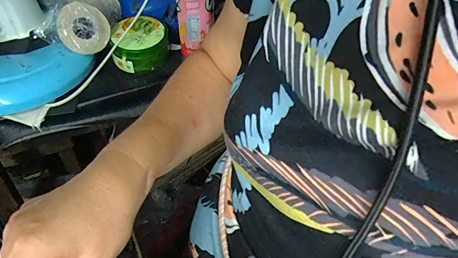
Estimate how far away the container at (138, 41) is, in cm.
58.1
